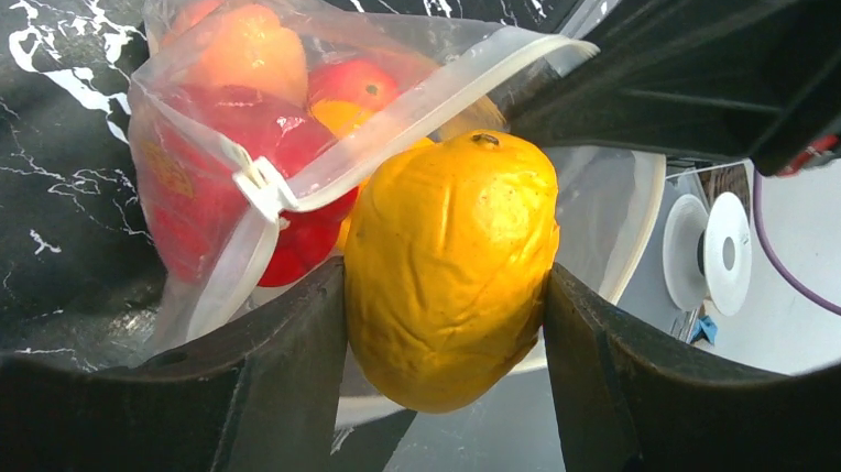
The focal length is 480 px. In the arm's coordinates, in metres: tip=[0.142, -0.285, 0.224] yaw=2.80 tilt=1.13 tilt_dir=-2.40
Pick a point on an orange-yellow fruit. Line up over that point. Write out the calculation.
Orange-yellow fruit: pixel (452, 242)
Spot straight below the gripper: (216, 253)
Error right in the image: about -0.023 m, ignoring height (the point only appears right of the landing spot because of the viewpoint)
Error up in the image: about 0.009 m
Image right, in the arm's axes = (cos(yaw), sin(yaw)) = (cos(2.80), sin(2.80)) = (-0.942, 0.335)
Image up, in the arm's axes = (-sin(yaw), cos(yaw)) = (-0.335, -0.942)
Move = error right * image right + error up * image up = -0.023 * (-0.942, 0.335) + 0.009 * (-0.335, -0.942) = (0.019, -0.016) m
New position = tip + move = (0.142, -0.285) + (0.019, -0.016) = (0.161, -0.301) m
Distance to move = sqrt(0.019^2 + (-0.016)^2) = 0.025 m
Lined up already (within 0.02 m)? 0.025 >= 0.02, so no
